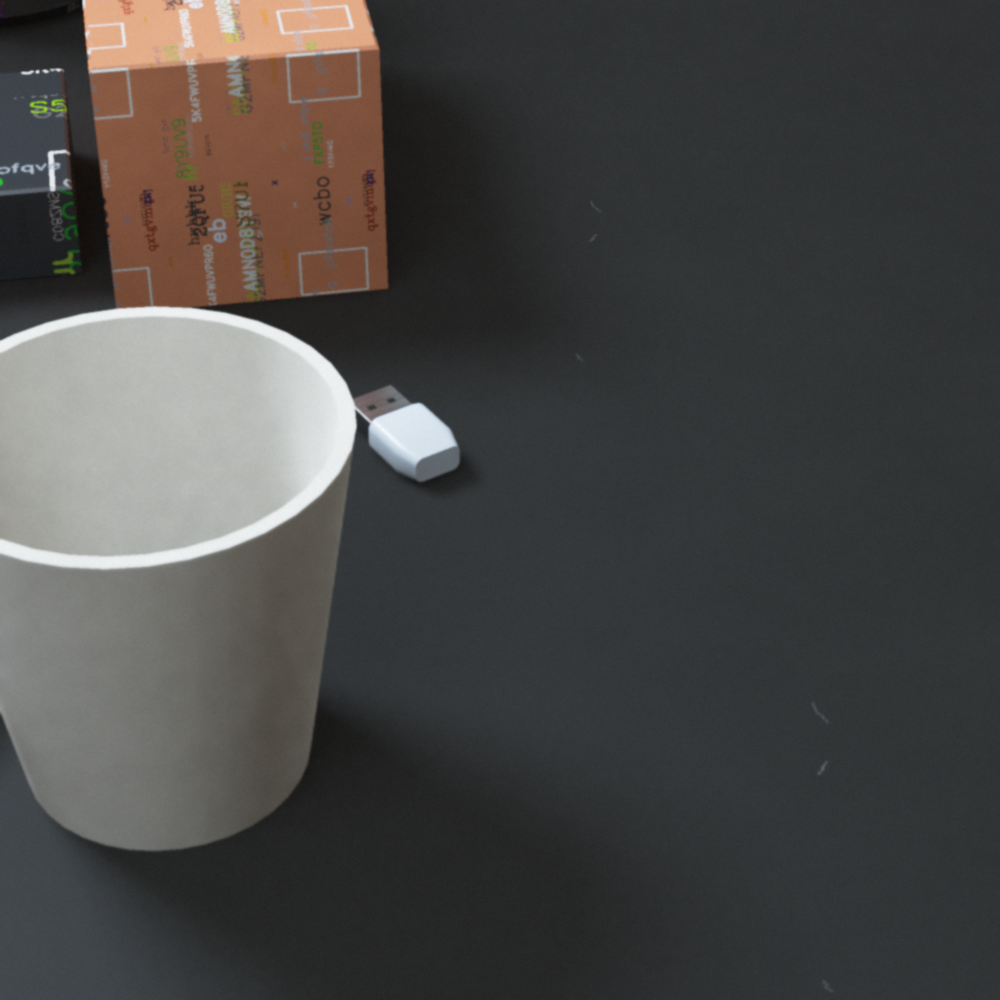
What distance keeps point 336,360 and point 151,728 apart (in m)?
0.176

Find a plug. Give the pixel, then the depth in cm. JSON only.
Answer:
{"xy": [406, 434], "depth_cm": 55.1}

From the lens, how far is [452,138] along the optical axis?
67.8 centimetres

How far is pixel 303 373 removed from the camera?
453 millimetres

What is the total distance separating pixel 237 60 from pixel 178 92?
0.052 ft

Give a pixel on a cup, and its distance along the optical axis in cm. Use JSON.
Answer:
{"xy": [178, 639], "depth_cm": 41.7}

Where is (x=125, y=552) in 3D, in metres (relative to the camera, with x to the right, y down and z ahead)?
(-0.075, 0.010, 0.486)

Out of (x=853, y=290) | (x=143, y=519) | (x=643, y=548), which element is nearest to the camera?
(x=143, y=519)

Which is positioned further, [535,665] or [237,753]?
[535,665]

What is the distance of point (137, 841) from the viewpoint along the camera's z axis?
1.499 feet

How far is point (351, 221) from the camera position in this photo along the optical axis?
601 mm

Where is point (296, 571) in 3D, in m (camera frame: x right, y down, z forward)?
(-0.035, 0.012, 0.425)

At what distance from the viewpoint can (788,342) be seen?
1.955ft

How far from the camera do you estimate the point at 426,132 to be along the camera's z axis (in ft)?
2.234

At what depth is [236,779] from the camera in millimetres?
451

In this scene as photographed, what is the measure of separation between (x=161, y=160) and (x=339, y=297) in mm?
59

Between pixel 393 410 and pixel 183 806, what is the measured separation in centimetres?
14.0

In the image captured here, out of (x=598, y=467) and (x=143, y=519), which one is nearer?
(x=143, y=519)

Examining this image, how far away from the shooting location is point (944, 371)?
586 millimetres
